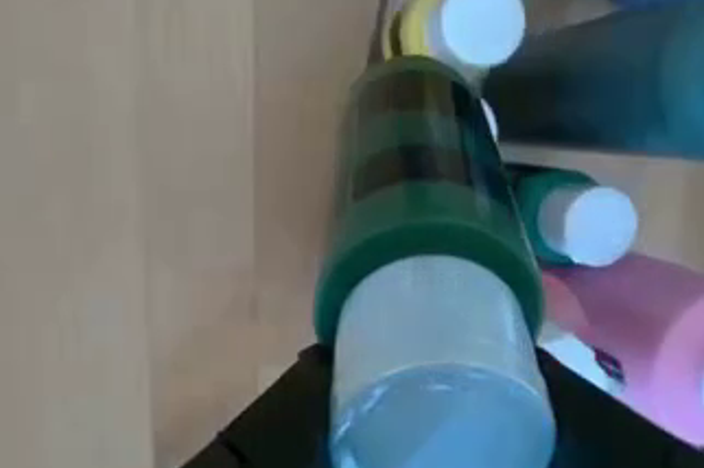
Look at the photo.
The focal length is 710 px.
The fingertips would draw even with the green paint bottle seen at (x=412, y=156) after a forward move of 0.017 meters.
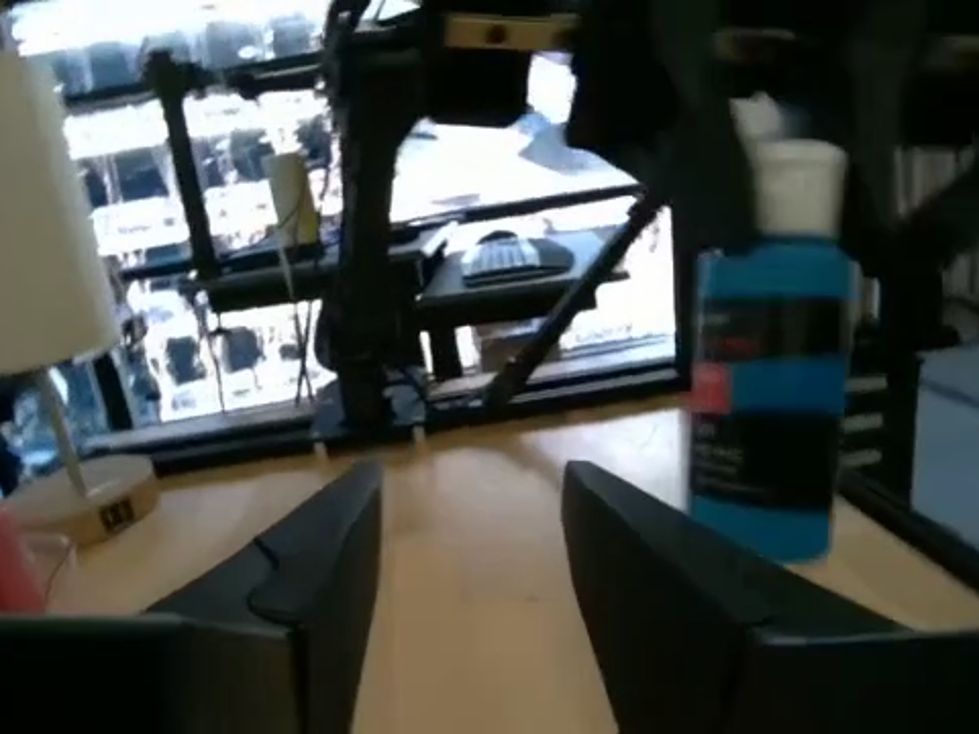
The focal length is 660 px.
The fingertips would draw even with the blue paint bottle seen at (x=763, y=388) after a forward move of 0.066 meters.
